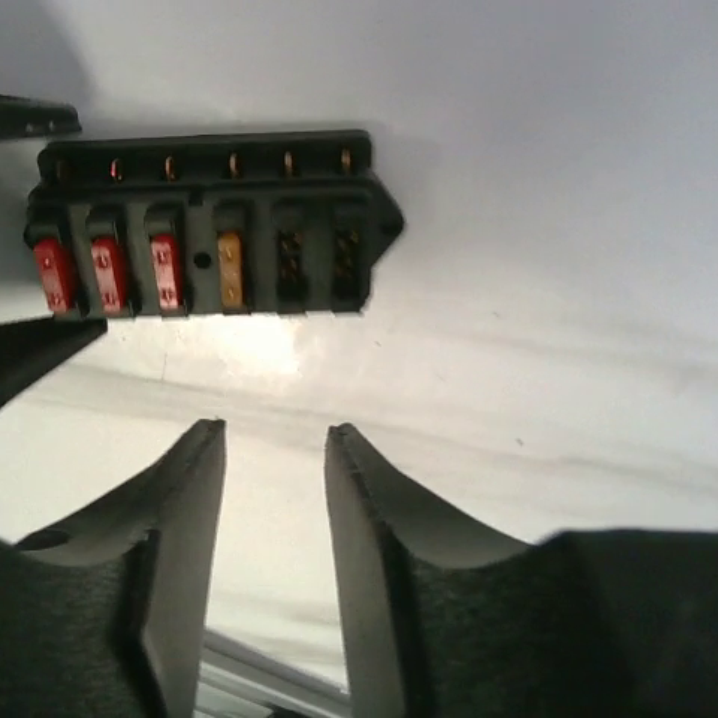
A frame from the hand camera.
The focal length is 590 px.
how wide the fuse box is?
about 47 millimetres
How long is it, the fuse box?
about 102 millimetres
